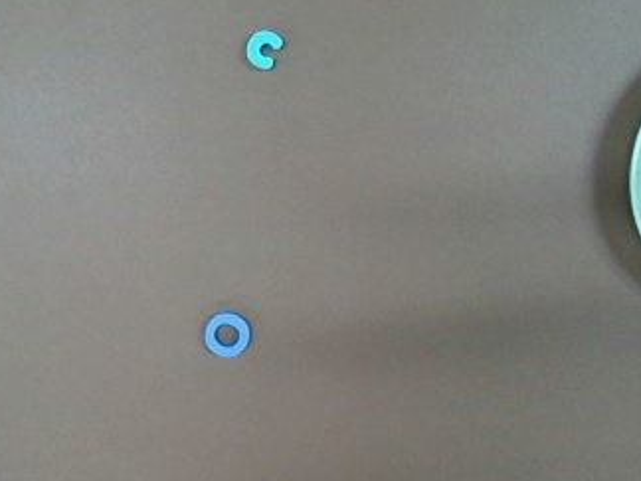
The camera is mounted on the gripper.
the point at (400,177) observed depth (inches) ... 22.1
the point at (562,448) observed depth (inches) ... 23.5
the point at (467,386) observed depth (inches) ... 23.0
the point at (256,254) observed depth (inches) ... 21.8
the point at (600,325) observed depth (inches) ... 23.2
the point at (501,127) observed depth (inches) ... 22.3
